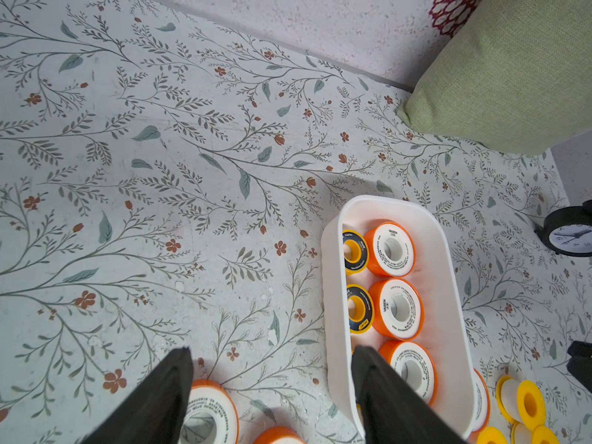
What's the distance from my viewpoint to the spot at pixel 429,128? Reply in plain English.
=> Along the camera's viewing axis, the spot at pixel 429,128 is 45.9 cm out.
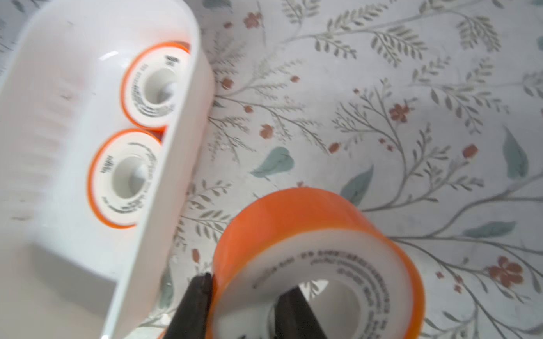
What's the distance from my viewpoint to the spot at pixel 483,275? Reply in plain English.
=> Along the camera's viewing axis, the spot at pixel 483,275 is 17.9 cm out.
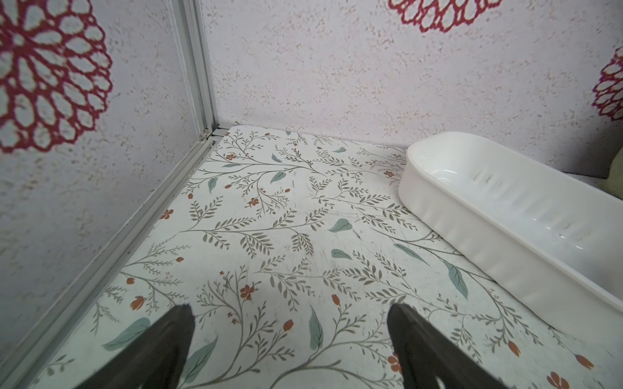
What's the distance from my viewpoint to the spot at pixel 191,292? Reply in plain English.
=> Along the camera's viewing axis, the spot at pixel 191,292 is 19.7 cm out.
